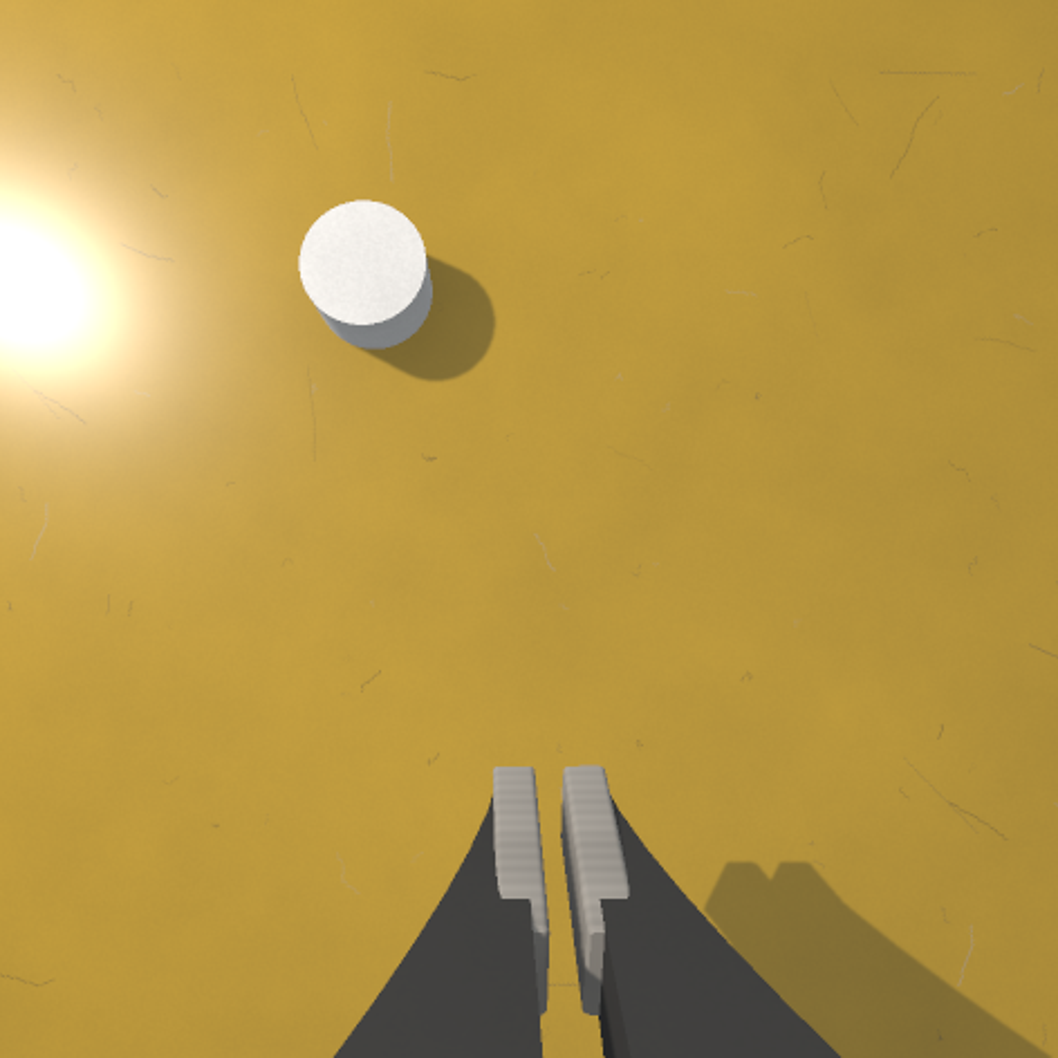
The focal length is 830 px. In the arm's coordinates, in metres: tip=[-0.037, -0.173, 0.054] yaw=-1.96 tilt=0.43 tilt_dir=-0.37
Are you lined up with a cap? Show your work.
Cap: pixel (366, 274)
Spot straight below the gripper: (530, 732)
Error right in the image ≈ -0.034 m
Error up in the image ≈ 0.099 m
Image right, in the arm's axes = (cos(yaw), sin(yaw)) = (cos(-1.96), sin(-1.96)) = (-0.379, -0.925)
Image up, in the arm's axes = (-sin(yaw), cos(yaw)) = (0.925, -0.379)
Move = error right · image right + error up · image up = -0.034 · (-0.379, -0.925) + 0.099 · (0.925, -0.379) = (0.104, -0.006) m
New position = tip + move = (-0.037, -0.173) + (0.104, -0.006) = (0.067, -0.179) m
Length of the move = √(0.104² + (-0.006)²) = 0.104 m
Lined up (within 0.02 m)? 0.104 ≥ 0.02, so no
